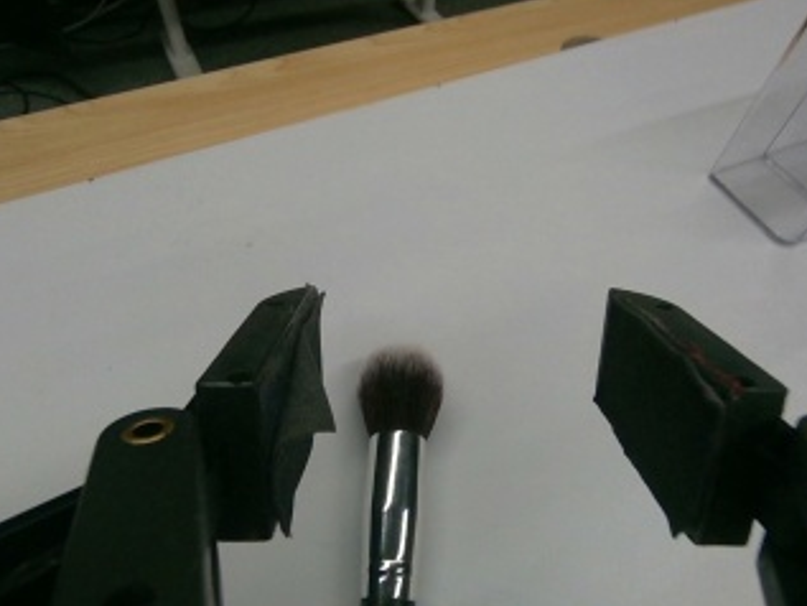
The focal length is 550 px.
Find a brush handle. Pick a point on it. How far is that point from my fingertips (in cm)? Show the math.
Where the fingertips would meet: pixel (454, 340), depth ≈ 11.4 cm
Brush handle: pixel (398, 449), depth ≈ 18.4 cm
Ahead = object depth - fingertip depth = 18.4 - 11.4 = 7.0 cm
Right of the fingertips ≈ -1.3 cm
Down from the fingertips ≈ 4.1 cm
Total distance = √(ahead² + right² + down²) = √(7.0² + (-1.3)² + 4.1²) = 8.2 cm
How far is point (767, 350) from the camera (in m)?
0.24
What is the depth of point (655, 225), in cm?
27.8
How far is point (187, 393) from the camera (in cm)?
21.2
